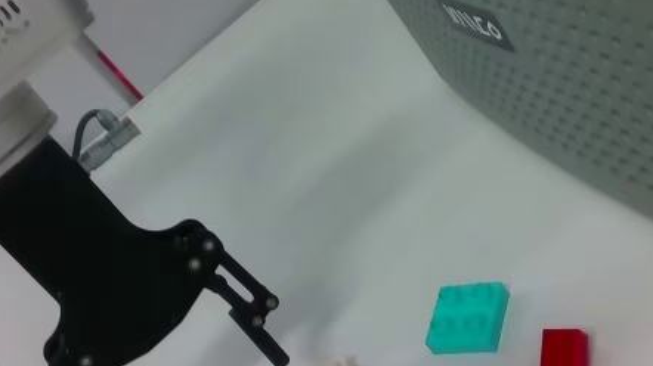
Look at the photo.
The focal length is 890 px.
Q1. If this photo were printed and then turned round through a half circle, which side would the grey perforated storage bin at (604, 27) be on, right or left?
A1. left

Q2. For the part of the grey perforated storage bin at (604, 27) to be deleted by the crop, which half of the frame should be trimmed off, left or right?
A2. right

